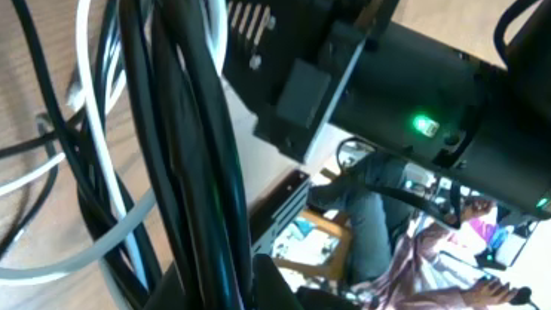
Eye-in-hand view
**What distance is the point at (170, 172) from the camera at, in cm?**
Somewhere near 7.6 centimetres.

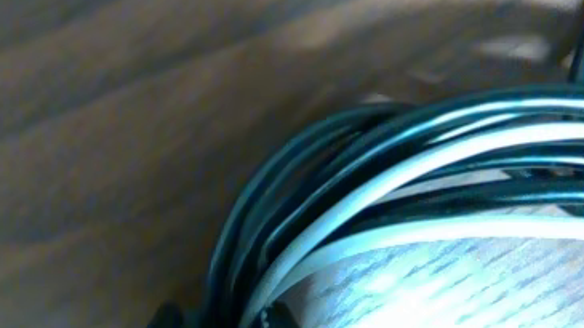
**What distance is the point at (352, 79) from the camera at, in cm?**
Somewhere near 9.0 centimetres.

